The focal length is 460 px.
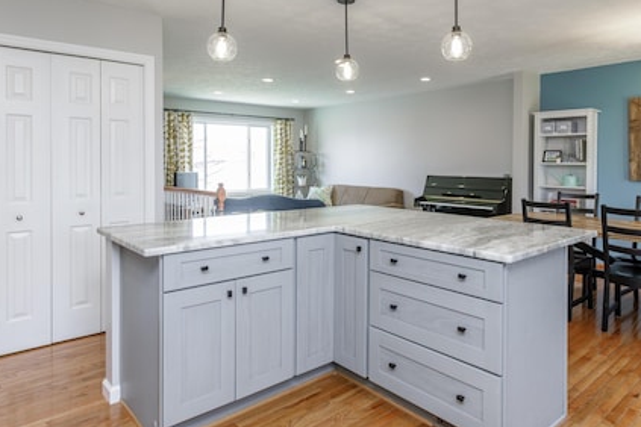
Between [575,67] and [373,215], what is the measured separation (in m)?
3.65

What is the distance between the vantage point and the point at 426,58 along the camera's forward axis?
4706 mm

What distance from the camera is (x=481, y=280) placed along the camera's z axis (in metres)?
1.92

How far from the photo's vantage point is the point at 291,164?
9476 mm

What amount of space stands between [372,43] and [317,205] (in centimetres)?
211

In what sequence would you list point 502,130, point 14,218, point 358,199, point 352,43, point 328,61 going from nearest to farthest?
point 14,218, point 352,43, point 328,61, point 502,130, point 358,199

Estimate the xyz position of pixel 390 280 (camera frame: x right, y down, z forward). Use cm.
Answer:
(35, 33, 233)

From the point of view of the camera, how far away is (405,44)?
164 inches

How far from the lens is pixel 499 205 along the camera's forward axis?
19.4 ft

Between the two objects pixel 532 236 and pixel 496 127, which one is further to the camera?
pixel 496 127

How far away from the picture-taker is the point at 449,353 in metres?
2.09

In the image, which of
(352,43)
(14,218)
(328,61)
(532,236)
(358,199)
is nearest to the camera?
(532,236)

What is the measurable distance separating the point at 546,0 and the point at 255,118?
669 centimetres

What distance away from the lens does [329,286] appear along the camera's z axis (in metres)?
2.62

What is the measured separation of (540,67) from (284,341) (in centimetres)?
439

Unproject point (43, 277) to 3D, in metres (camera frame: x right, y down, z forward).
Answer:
(-1.83, 0.41, 3.27)

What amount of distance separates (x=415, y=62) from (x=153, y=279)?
12.7 ft

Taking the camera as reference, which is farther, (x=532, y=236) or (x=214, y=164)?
(x=214, y=164)

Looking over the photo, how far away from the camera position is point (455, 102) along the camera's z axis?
6.73 m

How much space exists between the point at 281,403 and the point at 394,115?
606 cm

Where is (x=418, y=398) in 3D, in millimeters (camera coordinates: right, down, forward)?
(472, 868, 2246)

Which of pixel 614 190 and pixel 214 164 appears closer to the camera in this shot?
pixel 614 190

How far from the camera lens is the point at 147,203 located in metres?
3.62
